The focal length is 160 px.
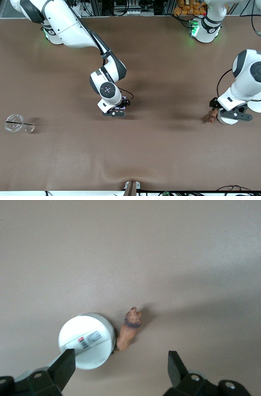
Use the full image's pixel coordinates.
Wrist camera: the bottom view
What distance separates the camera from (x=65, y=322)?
0.370 metres

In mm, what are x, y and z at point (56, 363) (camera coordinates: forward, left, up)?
(123, 59, -50)

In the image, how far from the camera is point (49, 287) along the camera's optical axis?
367mm

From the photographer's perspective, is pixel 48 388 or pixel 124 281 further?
pixel 124 281

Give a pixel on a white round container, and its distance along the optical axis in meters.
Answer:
[86, 341], 0.338 meters

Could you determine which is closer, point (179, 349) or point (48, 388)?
point (48, 388)

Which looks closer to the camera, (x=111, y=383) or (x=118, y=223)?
(x=118, y=223)

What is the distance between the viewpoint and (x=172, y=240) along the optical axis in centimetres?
32.5

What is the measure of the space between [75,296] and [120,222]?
0.627 ft

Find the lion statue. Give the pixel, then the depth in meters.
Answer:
(129, 331), 0.291 meters

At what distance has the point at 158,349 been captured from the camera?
34.9 cm

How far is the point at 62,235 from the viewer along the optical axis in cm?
35.2

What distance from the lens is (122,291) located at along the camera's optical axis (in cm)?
34.7

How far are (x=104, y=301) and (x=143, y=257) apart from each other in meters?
0.129

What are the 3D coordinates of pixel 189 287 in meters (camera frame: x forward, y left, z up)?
(0.329, -0.120, 0.025)

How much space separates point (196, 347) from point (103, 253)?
285 millimetres

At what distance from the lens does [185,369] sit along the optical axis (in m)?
0.117

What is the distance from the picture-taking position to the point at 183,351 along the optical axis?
1.123ft

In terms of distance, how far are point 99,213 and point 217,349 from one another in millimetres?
383
